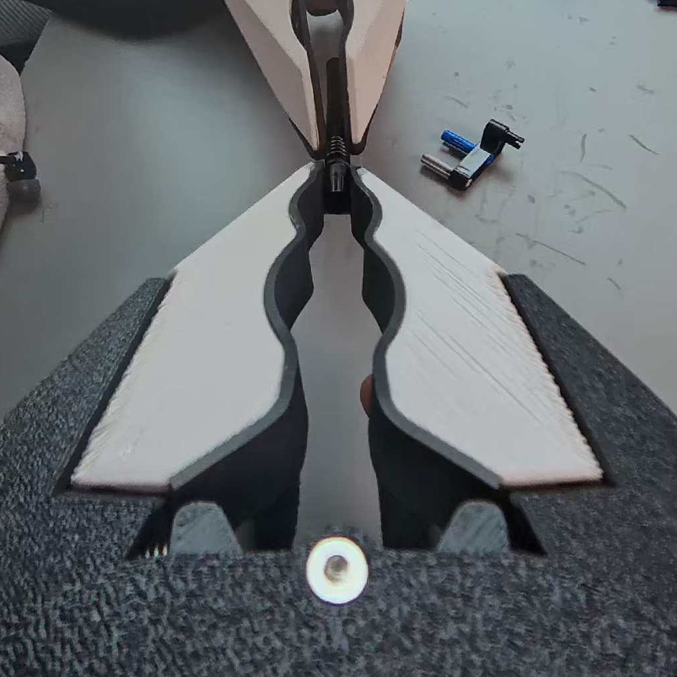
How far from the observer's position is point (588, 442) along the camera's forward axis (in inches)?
2.84

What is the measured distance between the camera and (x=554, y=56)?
0.783 ft

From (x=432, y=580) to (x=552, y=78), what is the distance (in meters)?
0.247

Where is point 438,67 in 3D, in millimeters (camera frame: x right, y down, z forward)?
(50, -135, 242)

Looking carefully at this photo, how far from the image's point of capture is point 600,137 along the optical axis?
0.217 m

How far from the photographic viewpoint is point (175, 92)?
9.81 inches

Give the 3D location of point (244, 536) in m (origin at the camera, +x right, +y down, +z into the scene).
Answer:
(-0.027, 0.054, 0.171)

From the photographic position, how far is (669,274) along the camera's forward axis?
192 mm

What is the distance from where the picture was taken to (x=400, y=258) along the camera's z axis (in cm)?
9.9

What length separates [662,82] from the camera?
0.745ft

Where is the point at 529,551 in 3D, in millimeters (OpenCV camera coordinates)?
(22, 23, 67)

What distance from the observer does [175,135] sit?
237mm

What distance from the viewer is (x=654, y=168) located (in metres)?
0.210
